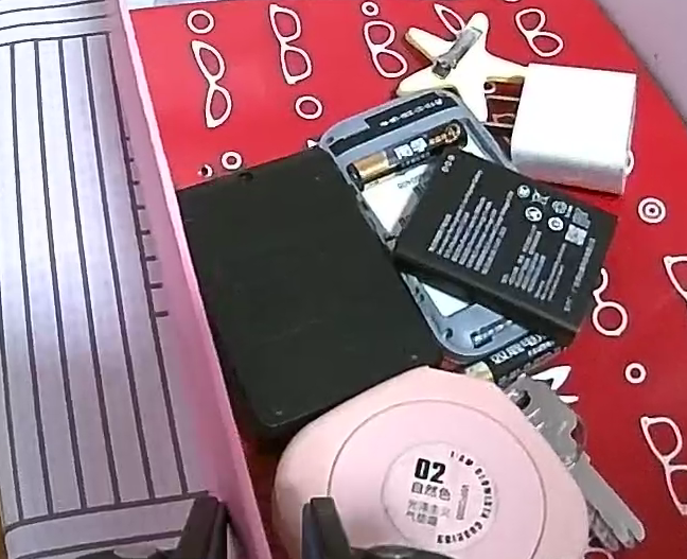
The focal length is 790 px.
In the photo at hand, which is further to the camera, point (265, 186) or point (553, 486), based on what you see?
point (265, 186)

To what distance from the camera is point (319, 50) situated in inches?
11.89

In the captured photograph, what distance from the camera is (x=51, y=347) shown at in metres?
0.240

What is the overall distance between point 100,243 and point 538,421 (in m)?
0.153

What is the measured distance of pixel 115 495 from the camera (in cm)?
22.1

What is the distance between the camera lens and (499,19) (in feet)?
1.047

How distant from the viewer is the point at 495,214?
0.834 ft

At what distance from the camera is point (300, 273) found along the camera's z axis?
24.0cm

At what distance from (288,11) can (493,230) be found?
12.4 cm

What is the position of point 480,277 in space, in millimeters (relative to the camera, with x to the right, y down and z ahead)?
(42, -1, 242)

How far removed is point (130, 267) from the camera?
10.10 inches

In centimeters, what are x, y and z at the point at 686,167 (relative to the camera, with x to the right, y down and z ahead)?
(12.8, -4.3, 27.6)

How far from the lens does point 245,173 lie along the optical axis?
0.256 metres

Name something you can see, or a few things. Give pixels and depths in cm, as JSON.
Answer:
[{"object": "pink round compact", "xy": [420, 484], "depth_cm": 19.5}, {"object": "white charger", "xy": [574, 128], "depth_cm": 26.6}, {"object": "star clip", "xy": [452, 65], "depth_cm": 29.6}, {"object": "black case", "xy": [303, 282], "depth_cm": 23.8}, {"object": "battery", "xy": [505, 240], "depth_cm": 24.9}]

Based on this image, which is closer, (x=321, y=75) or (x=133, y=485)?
(x=133, y=485)

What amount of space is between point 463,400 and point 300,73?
0.147 meters

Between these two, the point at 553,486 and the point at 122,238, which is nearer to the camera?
the point at 553,486

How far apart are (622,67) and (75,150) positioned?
215 millimetres
